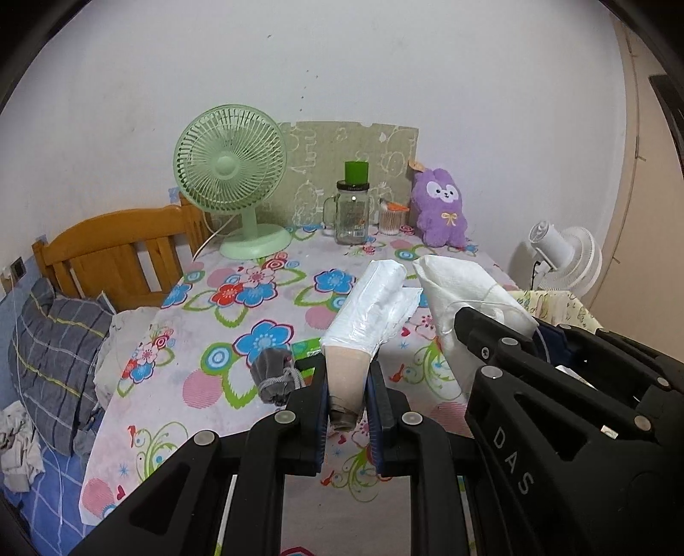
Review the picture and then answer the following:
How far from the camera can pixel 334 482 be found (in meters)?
0.197

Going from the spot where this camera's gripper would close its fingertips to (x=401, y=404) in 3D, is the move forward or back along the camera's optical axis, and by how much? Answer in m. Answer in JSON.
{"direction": "back", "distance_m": 0.047}

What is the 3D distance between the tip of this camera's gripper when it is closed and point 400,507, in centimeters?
16.3

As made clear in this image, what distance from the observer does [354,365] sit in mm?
107

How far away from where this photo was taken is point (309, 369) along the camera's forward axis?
0.279m

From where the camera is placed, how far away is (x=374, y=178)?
0.639 m

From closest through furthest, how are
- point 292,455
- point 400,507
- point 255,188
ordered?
point 292,455, point 400,507, point 255,188

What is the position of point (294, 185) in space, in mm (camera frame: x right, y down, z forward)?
(-131, -294, 629)

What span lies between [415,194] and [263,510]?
2.219 ft

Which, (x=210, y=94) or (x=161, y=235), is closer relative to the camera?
(x=210, y=94)

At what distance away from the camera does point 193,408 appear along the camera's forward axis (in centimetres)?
24.6

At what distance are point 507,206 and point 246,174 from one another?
2.541 feet

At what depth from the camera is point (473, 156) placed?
611mm

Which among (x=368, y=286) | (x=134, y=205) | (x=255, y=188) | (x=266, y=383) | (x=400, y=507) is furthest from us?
(x=134, y=205)

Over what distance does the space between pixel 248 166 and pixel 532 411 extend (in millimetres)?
477

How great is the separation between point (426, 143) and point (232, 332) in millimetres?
640

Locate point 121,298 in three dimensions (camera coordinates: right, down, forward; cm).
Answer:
(-80.4, -0.3, 69.6)

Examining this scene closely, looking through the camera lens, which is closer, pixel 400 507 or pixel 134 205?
pixel 400 507

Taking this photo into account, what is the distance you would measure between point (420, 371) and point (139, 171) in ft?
2.742

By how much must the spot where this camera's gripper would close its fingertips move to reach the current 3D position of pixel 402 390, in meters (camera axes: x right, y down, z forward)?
(0.066, 0.070, 0.153)

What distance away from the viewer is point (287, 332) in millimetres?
357

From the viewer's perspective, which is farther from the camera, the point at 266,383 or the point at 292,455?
the point at 266,383

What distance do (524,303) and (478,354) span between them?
238 mm

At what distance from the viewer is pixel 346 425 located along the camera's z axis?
3.82 inches

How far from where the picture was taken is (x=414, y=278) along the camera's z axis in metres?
0.481

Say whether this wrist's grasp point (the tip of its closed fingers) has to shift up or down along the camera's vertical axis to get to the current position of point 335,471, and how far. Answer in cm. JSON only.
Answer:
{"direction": "down", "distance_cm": 12.5}

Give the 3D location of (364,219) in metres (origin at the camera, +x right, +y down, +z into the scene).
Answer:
(0.044, -0.174, 0.560)
